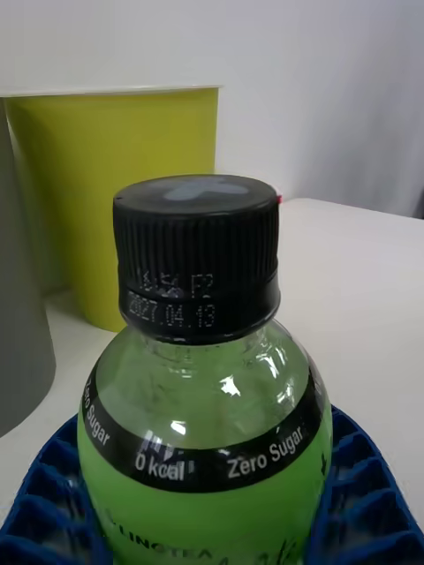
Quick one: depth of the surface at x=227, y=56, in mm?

about 527 mm

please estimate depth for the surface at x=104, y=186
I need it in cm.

about 28.2 cm

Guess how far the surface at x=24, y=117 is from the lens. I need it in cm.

about 25.8 cm

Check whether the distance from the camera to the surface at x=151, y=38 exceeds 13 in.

yes

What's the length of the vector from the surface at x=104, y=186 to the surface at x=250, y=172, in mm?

about 423 mm

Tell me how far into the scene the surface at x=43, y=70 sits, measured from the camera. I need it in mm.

about 370 mm

